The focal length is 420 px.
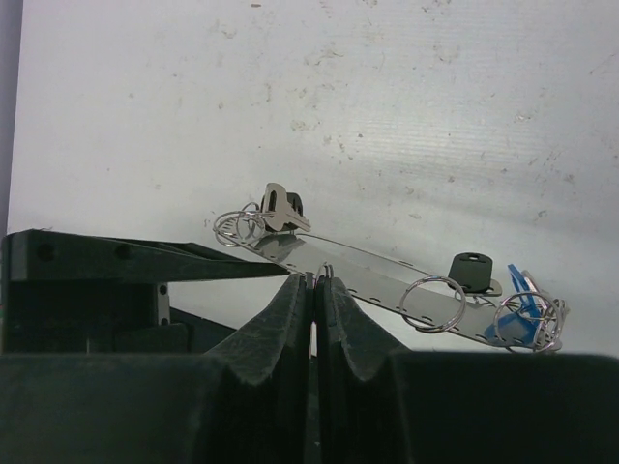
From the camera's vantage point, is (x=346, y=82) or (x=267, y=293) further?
(x=267, y=293)

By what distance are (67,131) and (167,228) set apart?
0.216 metres

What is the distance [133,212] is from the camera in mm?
523

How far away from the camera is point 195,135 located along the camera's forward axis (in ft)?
1.568

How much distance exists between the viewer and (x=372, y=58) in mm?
387

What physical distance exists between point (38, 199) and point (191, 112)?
0.956ft

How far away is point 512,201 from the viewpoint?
0.342 meters

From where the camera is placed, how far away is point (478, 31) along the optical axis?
0.348m

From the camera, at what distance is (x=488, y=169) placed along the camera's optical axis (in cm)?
34.8

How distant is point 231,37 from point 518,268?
0.369 meters

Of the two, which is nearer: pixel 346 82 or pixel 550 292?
pixel 550 292

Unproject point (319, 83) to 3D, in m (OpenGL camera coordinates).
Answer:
(0.010, 0.146, -0.411)

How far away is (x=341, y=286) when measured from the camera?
125 millimetres

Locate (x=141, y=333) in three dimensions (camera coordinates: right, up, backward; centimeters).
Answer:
(-8.6, -5.2, -21.9)

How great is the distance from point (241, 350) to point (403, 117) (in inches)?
13.31

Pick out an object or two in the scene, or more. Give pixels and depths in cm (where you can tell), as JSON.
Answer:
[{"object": "black key", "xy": [472, 272]}, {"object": "band", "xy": [369, 274]}, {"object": "grey key", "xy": [279, 207], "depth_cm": 19.9}, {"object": "blue key", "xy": [513, 322]}]

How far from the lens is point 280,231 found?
19.9 centimetres

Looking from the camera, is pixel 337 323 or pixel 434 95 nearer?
pixel 337 323
